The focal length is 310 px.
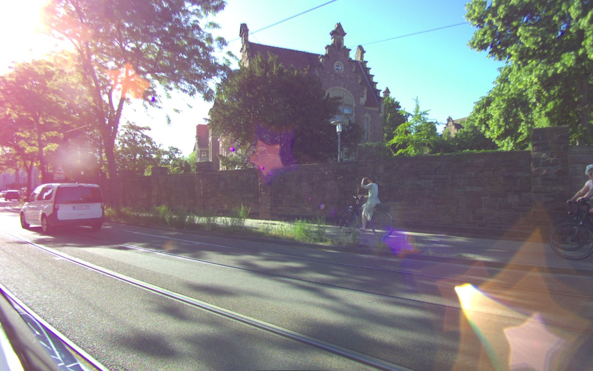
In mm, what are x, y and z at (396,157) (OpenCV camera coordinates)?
(3468, -863, 10269)

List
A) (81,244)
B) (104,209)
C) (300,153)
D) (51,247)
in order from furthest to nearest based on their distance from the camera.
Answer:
(300,153) > (104,209) > (81,244) > (51,247)

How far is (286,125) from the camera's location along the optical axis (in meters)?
17.9

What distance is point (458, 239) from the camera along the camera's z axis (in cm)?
830

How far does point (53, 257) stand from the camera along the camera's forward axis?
7.06 metres

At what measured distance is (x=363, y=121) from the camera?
32.8 meters

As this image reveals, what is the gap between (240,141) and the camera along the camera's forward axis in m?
23.1

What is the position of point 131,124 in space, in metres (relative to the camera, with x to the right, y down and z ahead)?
(-23.69, -8.60, 45.38)

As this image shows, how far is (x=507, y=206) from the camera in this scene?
8078mm

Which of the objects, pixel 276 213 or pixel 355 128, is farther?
pixel 355 128

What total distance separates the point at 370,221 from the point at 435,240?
5.96 feet

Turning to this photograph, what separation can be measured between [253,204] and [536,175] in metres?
10.1

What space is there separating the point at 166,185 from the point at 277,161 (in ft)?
28.4

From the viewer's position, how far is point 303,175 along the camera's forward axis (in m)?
12.2

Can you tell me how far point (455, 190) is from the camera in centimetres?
887

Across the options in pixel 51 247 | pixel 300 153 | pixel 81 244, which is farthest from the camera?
pixel 300 153

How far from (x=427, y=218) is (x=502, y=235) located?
6.27 feet

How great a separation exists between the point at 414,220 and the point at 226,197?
29.3ft

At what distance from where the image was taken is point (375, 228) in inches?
343

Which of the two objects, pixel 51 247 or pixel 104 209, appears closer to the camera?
pixel 51 247

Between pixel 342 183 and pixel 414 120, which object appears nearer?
pixel 342 183

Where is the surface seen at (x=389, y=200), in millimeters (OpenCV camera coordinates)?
(2693, 427, 8532)

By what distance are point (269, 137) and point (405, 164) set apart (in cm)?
1298
